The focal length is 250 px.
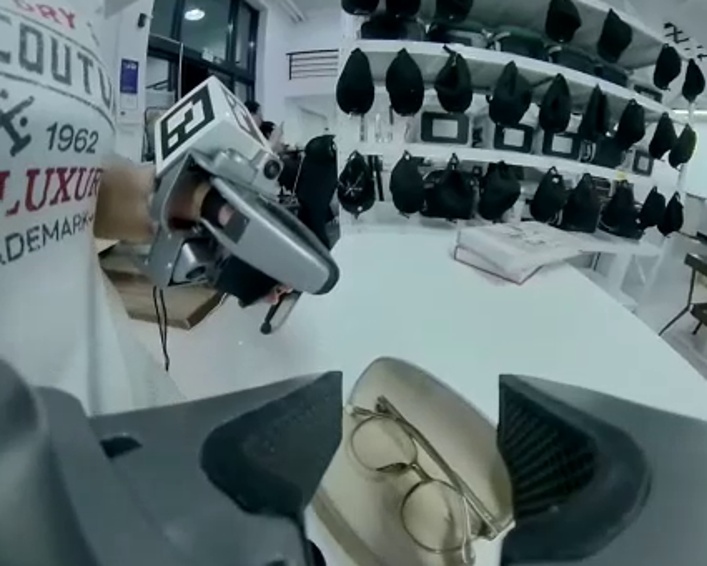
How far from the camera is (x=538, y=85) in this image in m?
0.69

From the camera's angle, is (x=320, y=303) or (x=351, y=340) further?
(x=320, y=303)

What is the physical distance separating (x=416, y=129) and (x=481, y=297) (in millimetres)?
933

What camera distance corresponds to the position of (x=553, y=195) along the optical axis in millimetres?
785

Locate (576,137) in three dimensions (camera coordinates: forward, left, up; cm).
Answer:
(78.7, -107.2, 71.4)

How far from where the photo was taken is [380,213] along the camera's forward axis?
3.874 feet

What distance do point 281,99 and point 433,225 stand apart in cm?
651.0

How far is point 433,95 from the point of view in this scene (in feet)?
2.93

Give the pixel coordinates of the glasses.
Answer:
[421,478]

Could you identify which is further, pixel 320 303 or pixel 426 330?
pixel 320 303

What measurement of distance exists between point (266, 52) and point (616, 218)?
6.90 metres

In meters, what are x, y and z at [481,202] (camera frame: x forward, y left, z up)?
(0.913, -0.526, 0.334)

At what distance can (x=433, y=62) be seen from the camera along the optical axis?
2.430 ft

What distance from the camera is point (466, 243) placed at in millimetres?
496

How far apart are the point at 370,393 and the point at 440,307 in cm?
21.3

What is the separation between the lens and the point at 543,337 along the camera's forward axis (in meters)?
0.29

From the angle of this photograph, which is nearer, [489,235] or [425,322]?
[425,322]

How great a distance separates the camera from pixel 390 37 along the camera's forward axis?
76.6 centimetres
